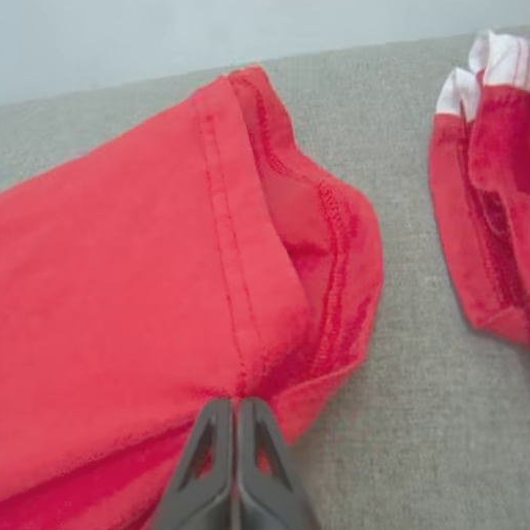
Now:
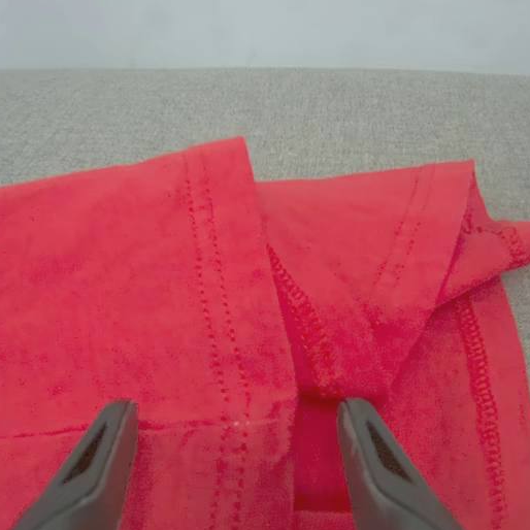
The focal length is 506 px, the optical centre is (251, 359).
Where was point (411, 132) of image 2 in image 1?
[318, 105]
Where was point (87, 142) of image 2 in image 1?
[40, 160]
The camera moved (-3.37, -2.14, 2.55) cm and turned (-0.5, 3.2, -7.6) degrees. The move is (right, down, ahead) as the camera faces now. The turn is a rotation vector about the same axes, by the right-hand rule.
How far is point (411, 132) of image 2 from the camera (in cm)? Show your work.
Same point in image 1: (318, 105)
Lens distortion: small
Corrected for the turn = (318, 105) rotated by (0.5, -3.2, 7.6) degrees = (323, 111)
Shift in x = 323 - 411 = -88 px
Pixels from centre = 323 - 251 = 72 px
Depth = (focal length · move right - pixels from centre · move ahead) / shift = (506 · (-3.37) - 72 · 2.55) / (-88) = (-1705.22 - 183.6) / (-88) = -1888.82 / (-88) = 21.5 cm
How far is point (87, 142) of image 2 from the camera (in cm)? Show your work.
Same point in image 1: (40, 160)
Lens distortion: small
Corrected for the turn = (40, 160) rotated by (0.5, -3.2, 7.6) degrees = (35, 121)
Shift in x = 35 - 87 = -52 px
Pixels from centre = 35 - 251 = -216 px
Depth = (focal length · move right - pixels from centre · move ahead) / shift = (506 · (-3.37) - (-216) · 2.55) / (-52) = (-1705.22 - (-550.8)) / (-52) = -1154.42 / (-52) = 22.2 cm
